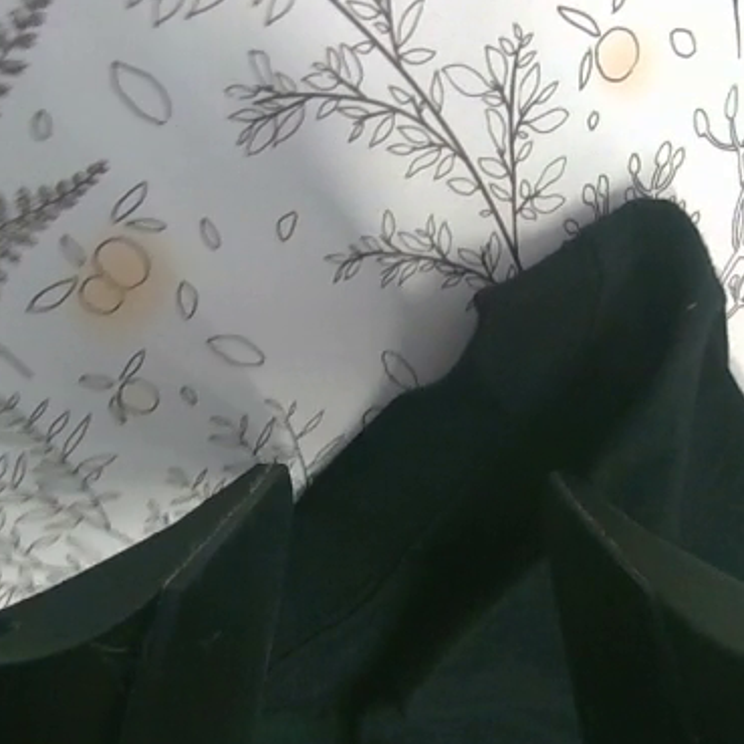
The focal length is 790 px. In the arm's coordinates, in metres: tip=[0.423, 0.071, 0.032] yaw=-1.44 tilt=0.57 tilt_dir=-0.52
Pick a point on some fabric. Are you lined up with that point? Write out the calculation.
Fabric: pixel (162, 180)
Spot straight below the gripper: (391, 459)
Offset right in the picture: about -0.037 m
Offset up in the picture: about 0.057 m
Picture right, in the arm's axes = (cos(yaw), sin(yaw)) = (cos(-1.44), sin(-1.44)) = (0.130, -0.991)
Picture up, in the arm's axes = (-sin(yaw), cos(yaw)) = (0.991, 0.130)
Move = offset right * picture right + offset up * picture up = -0.037 * (0.130, -0.991) + 0.057 * (0.991, 0.130) = (0.052, 0.044) m
Goal = tip + move = (0.423, 0.071) + (0.052, 0.044) = (0.475, 0.115) m
Length of the move = sqrt(0.052^2 + 0.044^2) = 0.068 m
Lined up (within 0.02 m)? 0.068 >= 0.02, so no
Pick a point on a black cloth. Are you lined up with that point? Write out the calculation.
Black cloth: pixel (418, 740)
Spot straight below the gripper: (391, 459)
Offset right in the picture: about 0.003 m
Offset up in the picture: about -0.073 m
Picture right, in the arm's axes = (cos(yaw), sin(yaw)) = (cos(-1.44), sin(-1.44)) = (0.130, -0.991)
Picture up, in the arm's axes = (-sin(yaw), cos(yaw)) = (0.991, 0.130)
Move = offset right * picture right + offset up * picture up = 0.003 * (0.130, -0.991) + (-0.073) * (0.991, 0.130) = (-0.072, -0.012) m
Goal = tip + move = (0.423, 0.071) + (-0.072, -0.012) = (0.351, 0.059) m
Length of the move = sqrt((-0.072)^2 + (-0.012)^2) = 0.073 m
Lined up (within 0.02 m)? 0.073 >= 0.02, so no
